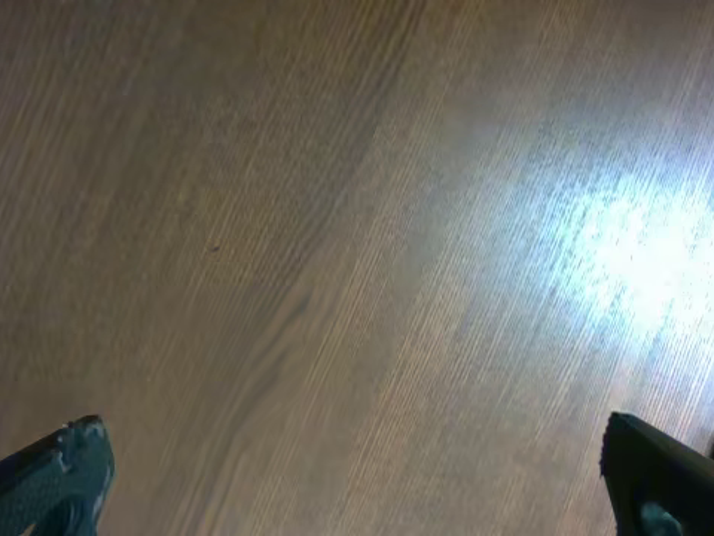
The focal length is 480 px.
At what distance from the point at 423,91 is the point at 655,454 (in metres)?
0.276

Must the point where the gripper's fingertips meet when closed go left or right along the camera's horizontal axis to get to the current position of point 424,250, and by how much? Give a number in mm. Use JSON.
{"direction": "right", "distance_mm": 47}

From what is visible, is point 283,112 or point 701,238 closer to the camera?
point 283,112

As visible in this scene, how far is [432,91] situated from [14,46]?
10.08 inches

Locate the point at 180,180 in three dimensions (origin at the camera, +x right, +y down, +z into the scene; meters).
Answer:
(-0.109, -0.054, 0.293)

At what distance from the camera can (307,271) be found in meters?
0.306

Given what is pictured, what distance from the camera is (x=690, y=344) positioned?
0.347 meters

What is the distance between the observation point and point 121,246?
0.289 meters

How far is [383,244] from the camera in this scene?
1.025 ft

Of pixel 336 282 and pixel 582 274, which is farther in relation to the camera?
pixel 582 274

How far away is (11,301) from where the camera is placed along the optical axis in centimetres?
28.1

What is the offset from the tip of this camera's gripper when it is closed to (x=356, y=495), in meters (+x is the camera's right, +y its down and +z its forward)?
(0.002, 0.113, 0.218)

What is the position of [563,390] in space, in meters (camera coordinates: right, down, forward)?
(0.140, 0.084, 0.332)

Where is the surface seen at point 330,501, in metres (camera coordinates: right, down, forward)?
(-0.017, 0.150, 0.311)

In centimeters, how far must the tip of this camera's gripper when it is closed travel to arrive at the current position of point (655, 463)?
5.4

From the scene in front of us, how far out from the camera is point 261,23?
0.979ft

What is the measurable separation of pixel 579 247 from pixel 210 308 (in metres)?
0.248

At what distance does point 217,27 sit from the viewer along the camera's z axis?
295 millimetres

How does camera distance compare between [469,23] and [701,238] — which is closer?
[469,23]

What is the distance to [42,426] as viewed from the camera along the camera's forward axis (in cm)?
28.5

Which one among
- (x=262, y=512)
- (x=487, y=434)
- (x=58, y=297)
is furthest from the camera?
(x=487, y=434)

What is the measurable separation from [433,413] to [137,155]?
248 mm

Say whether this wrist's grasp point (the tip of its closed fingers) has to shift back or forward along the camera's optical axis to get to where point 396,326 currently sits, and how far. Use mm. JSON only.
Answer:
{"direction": "forward", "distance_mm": 220}

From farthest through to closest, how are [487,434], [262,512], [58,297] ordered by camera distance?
[487,434] → [262,512] → [58,297]

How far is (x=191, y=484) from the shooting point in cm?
29.8

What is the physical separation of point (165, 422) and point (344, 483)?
0.120 m

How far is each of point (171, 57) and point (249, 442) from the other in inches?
9.61
